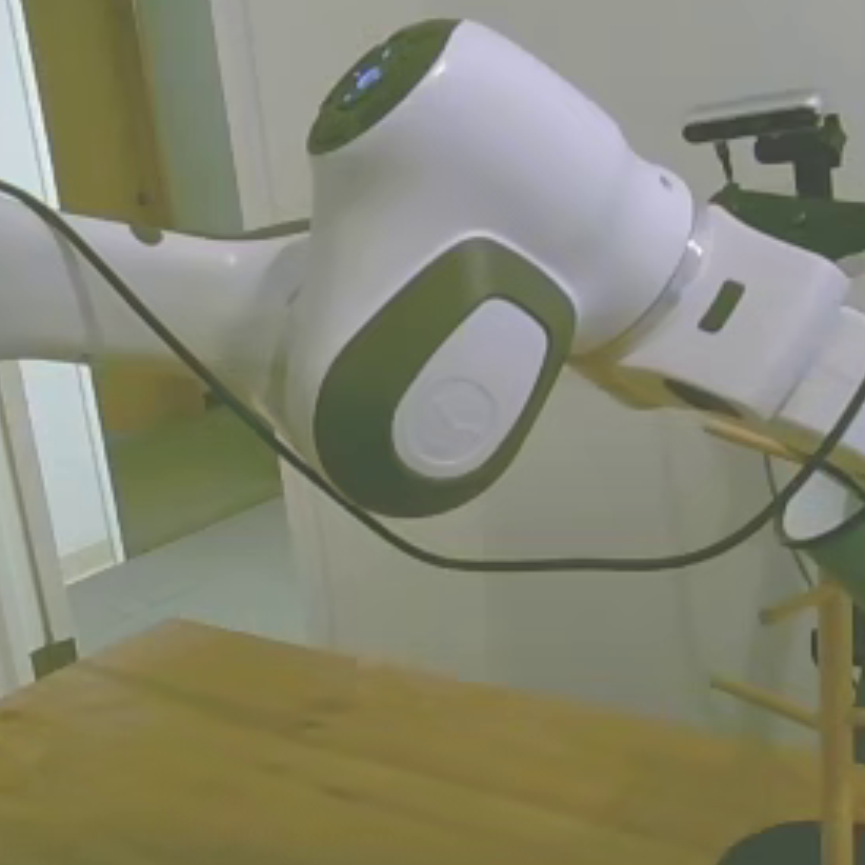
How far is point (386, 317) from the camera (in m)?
0.44
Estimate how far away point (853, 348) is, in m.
0.46
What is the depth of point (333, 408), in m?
0.45
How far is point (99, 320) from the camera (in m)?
0.52
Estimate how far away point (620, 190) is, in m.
0.46
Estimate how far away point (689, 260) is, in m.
0.47
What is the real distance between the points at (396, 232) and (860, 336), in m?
0.17
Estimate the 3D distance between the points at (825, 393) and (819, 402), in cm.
0.4
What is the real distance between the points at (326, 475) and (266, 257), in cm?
12.4
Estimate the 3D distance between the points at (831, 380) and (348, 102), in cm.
20.4
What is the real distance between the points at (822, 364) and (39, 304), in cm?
30.3
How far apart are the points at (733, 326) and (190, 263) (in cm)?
22.4
